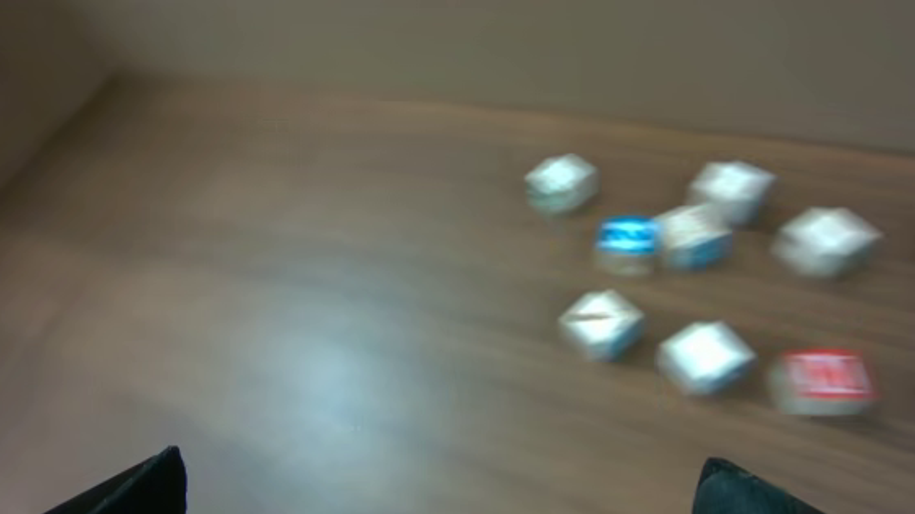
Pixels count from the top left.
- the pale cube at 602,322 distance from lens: 13.9 inches
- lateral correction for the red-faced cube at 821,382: right 8.6 inches
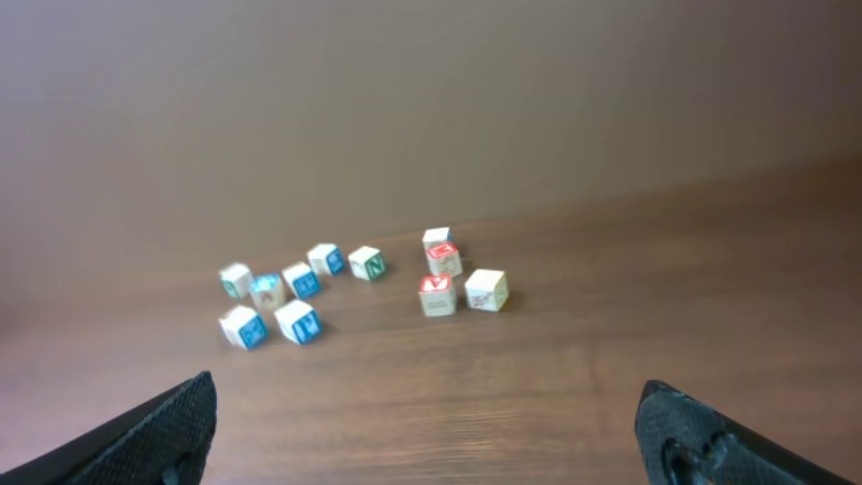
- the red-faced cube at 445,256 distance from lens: 19.4 inches
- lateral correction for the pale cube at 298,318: left 5.2 inches
